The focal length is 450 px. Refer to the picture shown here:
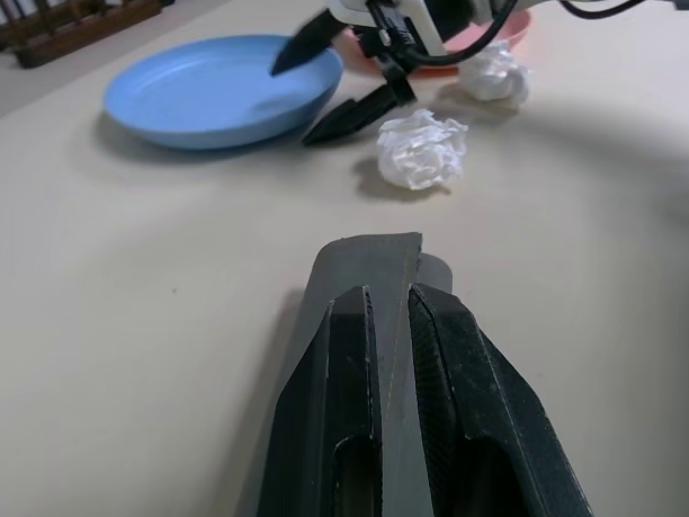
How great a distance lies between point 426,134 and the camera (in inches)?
10.80

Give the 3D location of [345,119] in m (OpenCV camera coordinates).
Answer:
(0.001, -0.100, 0.319)

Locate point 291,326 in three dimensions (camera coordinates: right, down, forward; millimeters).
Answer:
(-25, 32, 210)

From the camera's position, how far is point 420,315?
8.2 cm

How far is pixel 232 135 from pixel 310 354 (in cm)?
27.3

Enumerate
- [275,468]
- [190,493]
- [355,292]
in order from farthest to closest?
[190,493]
[355,292]
[275,468]

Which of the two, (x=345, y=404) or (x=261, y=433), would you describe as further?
(x=261, y=433)

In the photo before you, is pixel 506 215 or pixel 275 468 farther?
pixel 506 215

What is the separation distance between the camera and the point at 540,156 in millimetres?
290

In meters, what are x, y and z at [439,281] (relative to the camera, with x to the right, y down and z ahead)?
(0.042, 0.010, 0.192)

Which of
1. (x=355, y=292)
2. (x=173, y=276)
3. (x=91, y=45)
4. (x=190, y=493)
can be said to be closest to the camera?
(x=355, y=292)

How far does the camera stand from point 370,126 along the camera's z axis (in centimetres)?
33.6

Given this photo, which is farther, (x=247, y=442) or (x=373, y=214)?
(x=373, y=214)

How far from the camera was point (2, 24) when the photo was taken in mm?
555

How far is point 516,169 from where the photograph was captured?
28.1cm

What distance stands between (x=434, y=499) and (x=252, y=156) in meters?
0.289

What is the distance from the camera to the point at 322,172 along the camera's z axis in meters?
0.299

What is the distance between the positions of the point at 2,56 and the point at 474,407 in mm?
704

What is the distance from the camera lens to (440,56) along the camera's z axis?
27.3 cm

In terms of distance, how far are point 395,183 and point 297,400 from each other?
225mm

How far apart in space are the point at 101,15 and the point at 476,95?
0.503 metres

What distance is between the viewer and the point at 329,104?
14.63 inches
